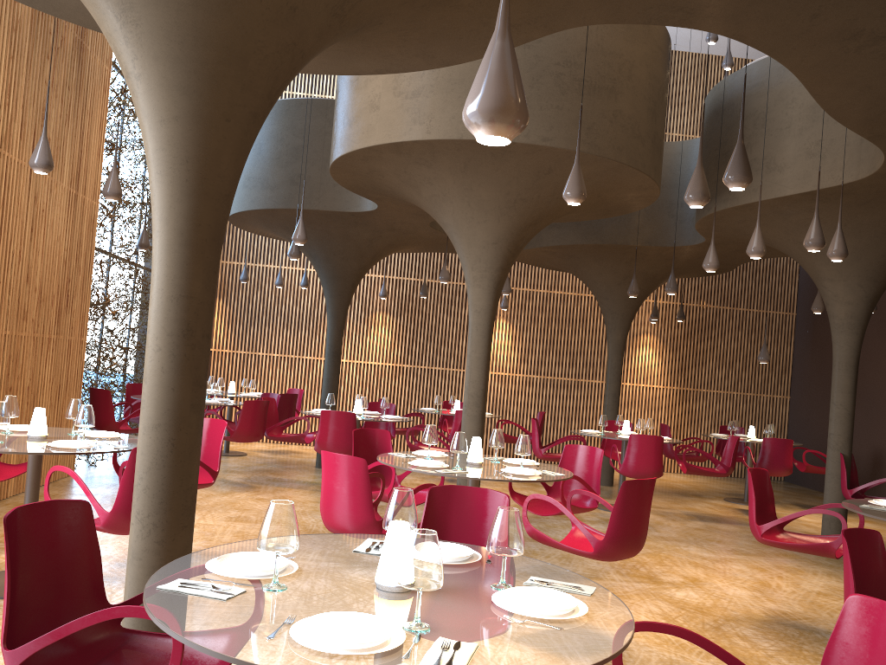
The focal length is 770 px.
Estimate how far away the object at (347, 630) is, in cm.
220.0
